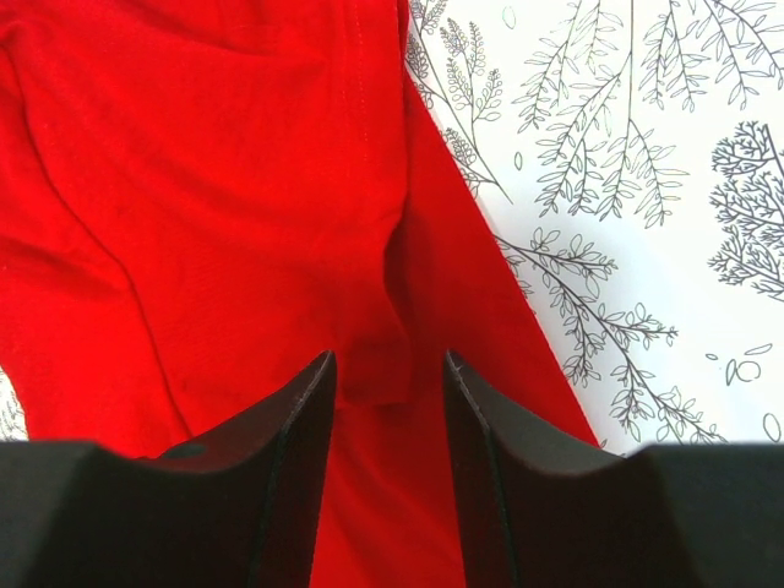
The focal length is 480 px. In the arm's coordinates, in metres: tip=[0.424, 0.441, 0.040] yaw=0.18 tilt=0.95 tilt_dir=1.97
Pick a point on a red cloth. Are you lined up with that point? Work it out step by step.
Red cloth: at (235, 199)
Where the gripper would land if it went straight down: (396, 359)
Gap right in the picture ≈ -0.059 m
Gap up in the picture ≈ 0.056 m
Picture right, in the arm's axes = (cos(yaw), sin(yaw)) = (cos(0.18), sin(0.18)) = (0.984, 0.179)
Picture up, in the arm's axes = (-sin(yaw), cos(yaw)) = (-0.179, 0.984)
Move = gap right · picture right + gap up · picture up = -0.059 · (0.984, 0.179) + 0.056 · (-0.179, 0.984) = (-0.068, 0.045) m
Target = tip + move = (0.424, 0.441) + (-0.068, 0.045) = (0.356, 0.486) m
Length of the move = √((-0.068)² + 0.045²) = 0.082 m
Lined up (within 0.02 m)? 0.082 ≥ 0.02, so no
